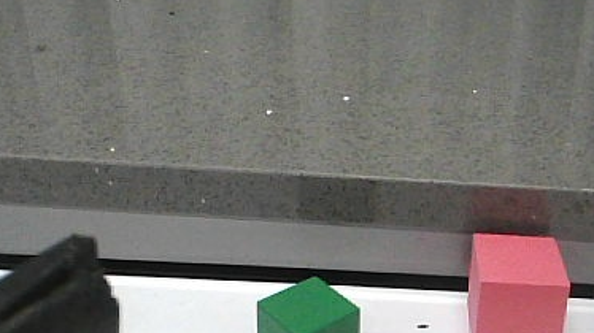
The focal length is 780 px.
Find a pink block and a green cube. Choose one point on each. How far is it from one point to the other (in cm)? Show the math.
Pink block: at (520, 286), depth ≈ 51.1 cm
Green cube: at (308, 325), depth ≈ 47.7 cm
Difference in the image plane ≈ 13.6 cm
Depth difference = 51.1 - 47.7 = 3.4 cm
Straight-line distance = sqrt(difference in the image plane^2 + depth difference^2) = sqrt(13.6^2 + 3.4^2) = 14.0 cm
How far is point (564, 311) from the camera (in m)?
0.519
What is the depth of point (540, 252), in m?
0.546
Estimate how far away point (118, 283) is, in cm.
59.0
